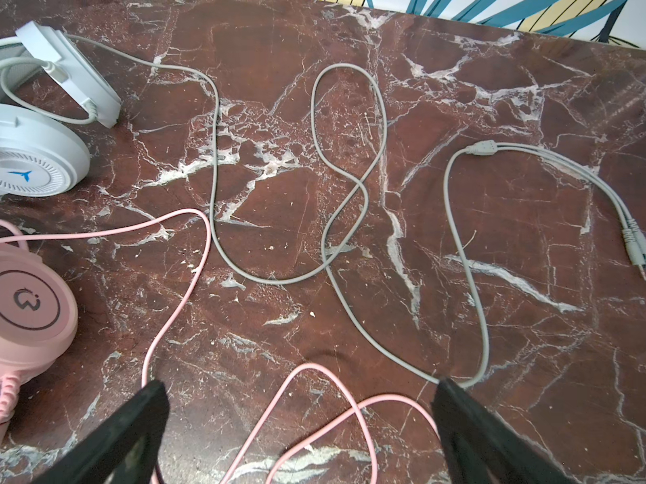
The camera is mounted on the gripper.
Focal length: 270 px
Operator: If grasping right here misses the white earcup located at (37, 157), was the gripper too far to the right or left in the camera view?
Robot: right
Operator: If a pan meant to centre the white earcup went the wrong way, which edge of the view would the white earcup drift toward, right or left?
Robot: left
Operator: Rotating the image by a full turn, which half holds the white headset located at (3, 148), right or left?
Robot: left
Operator: After turning this image 90 degrees to the right, is the white headset in the top or bottom half?
Robot: top
